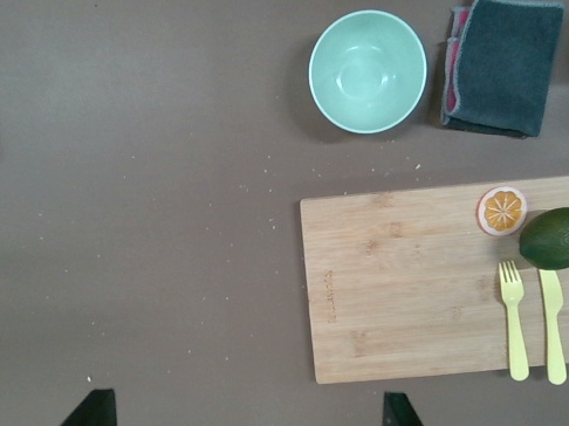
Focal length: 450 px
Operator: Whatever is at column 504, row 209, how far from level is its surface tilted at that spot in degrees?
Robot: 2 degrees.
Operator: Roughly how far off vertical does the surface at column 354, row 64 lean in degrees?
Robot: 78 degrees.
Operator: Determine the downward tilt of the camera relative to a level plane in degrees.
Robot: 81 degrees.
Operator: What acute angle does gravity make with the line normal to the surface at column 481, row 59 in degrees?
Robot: 9 degrees.
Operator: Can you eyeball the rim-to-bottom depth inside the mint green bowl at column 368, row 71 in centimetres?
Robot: 4 cm.
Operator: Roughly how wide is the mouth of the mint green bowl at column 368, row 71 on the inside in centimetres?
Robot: 11 cm.
